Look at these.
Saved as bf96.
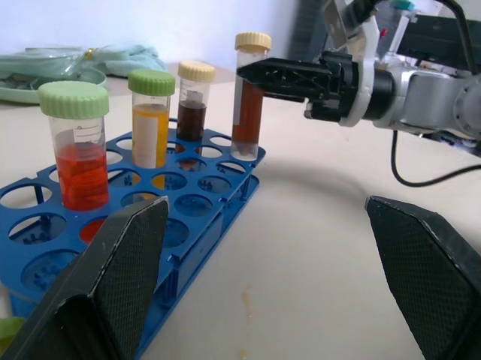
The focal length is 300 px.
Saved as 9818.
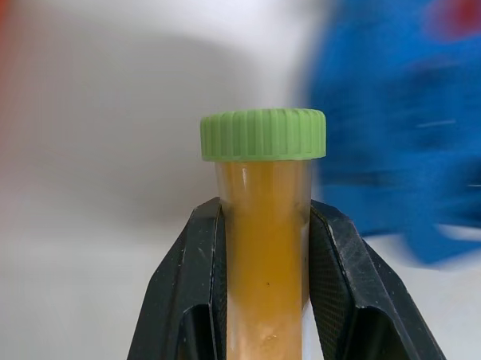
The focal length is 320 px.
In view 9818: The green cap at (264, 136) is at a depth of 7 cm.
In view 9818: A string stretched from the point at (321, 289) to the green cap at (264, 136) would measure 4 cm.
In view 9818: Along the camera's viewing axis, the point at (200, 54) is 12 cm out.
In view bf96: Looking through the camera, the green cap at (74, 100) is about 15 cm away.
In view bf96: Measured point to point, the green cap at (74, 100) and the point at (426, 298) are 17 cm apart.
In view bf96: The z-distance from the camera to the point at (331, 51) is 26 cm.
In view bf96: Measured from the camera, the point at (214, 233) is 22 cm away.
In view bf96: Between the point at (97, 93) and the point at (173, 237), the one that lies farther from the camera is the point at (173, 237).
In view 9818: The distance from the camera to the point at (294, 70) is 13 cm.
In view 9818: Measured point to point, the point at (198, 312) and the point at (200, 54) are 9 cm apart.
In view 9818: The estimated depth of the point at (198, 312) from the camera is 6 cm.
